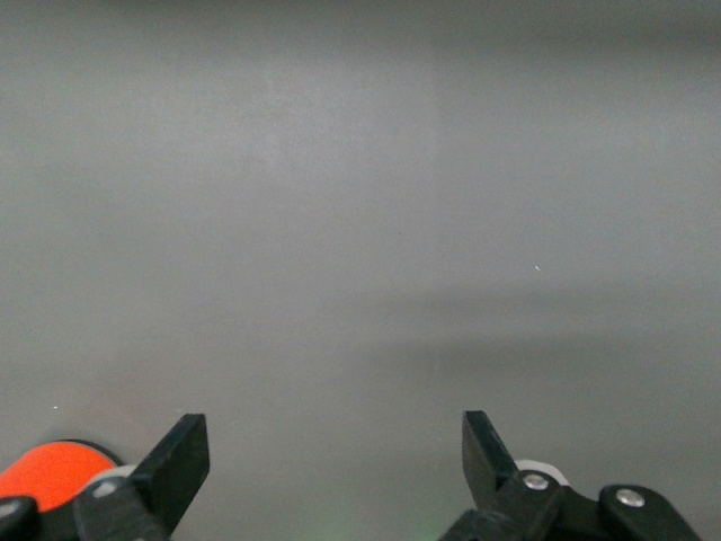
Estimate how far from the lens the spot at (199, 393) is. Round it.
Around 0.63 meters.
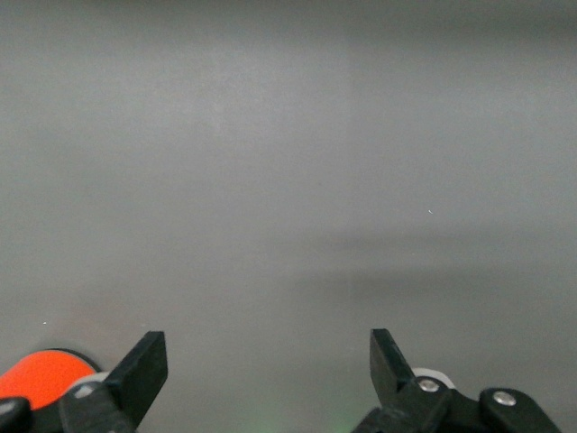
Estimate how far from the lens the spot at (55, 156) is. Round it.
Around 0.58 meters.
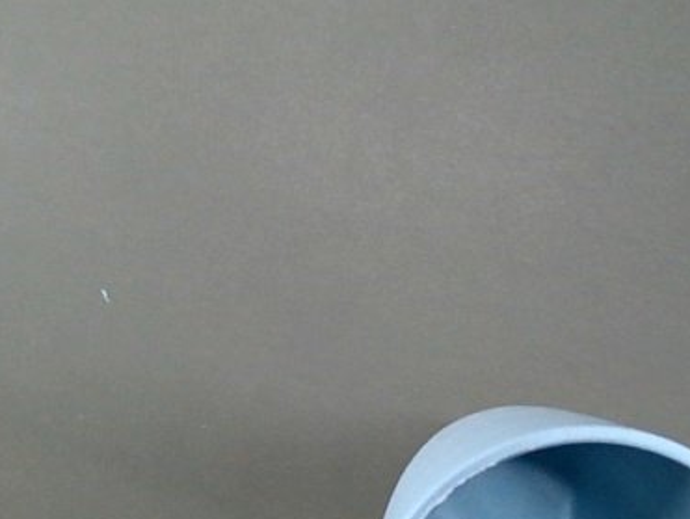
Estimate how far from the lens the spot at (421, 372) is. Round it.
Around 0.30 meters.
